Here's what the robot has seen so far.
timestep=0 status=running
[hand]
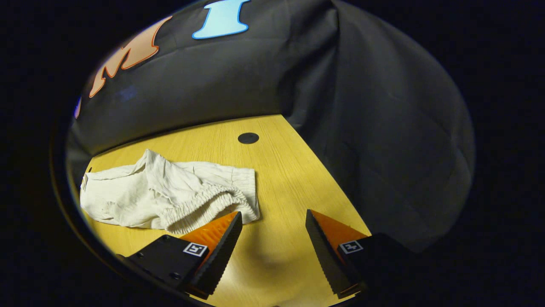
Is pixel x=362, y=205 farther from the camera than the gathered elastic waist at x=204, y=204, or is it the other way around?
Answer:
pixel x=362, y=205
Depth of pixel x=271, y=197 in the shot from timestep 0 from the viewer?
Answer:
about 9 inches
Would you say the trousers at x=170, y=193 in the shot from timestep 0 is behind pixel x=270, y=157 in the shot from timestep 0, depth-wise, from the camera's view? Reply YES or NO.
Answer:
NO
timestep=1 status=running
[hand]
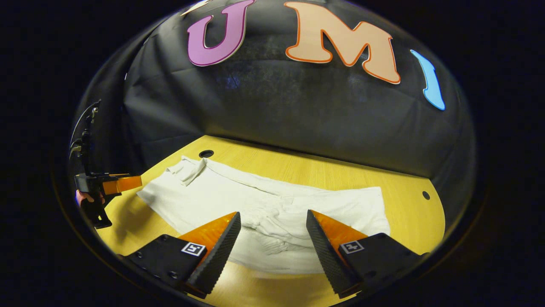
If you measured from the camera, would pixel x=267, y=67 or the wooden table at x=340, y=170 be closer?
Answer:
pixel x=267, y=67
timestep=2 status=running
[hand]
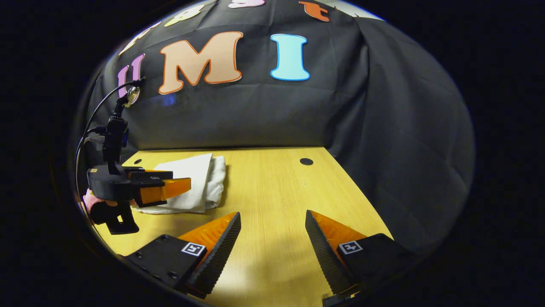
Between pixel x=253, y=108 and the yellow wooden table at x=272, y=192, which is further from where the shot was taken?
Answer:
pixel x=253, y=108
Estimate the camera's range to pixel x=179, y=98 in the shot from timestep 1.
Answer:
about 19 inches
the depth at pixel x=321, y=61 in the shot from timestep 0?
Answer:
about 13 inches
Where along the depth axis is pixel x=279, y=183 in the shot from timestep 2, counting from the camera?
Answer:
about 17 inches
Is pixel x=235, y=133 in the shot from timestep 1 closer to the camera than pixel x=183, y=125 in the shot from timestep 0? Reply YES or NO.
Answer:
NO
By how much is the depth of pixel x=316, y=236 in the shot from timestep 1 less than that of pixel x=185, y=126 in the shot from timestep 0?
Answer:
11 inches
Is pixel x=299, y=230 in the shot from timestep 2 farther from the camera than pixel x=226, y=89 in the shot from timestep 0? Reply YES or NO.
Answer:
NO
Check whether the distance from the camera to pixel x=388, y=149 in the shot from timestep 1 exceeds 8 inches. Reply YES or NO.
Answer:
YES
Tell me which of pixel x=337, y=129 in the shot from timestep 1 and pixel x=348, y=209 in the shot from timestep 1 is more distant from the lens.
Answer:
pixel x=337, y=129 in the shot from timestep 1
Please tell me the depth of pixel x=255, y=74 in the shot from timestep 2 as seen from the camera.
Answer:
about 18 inches
